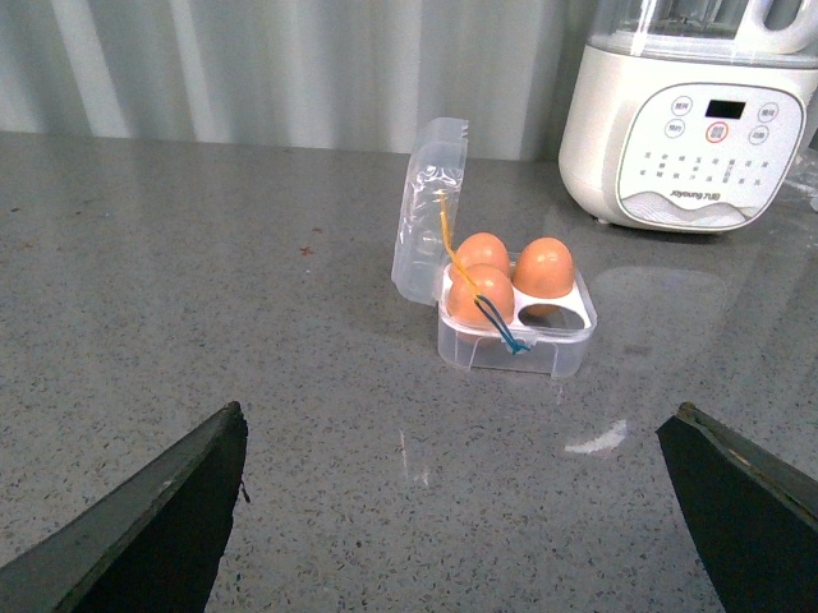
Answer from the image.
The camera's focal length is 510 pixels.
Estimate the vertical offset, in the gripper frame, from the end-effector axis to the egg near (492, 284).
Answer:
7.2 cm down
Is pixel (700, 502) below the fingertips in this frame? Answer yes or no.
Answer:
yes
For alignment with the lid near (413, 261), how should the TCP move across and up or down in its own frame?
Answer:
0.5 cm left / 6.4 cm down
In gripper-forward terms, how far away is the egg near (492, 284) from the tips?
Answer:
around 20.4 cm
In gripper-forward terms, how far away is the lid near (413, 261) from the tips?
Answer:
around 22.1 cm
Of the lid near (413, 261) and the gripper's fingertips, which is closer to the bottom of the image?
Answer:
the gripper's fingertips
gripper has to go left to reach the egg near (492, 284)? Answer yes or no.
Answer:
no
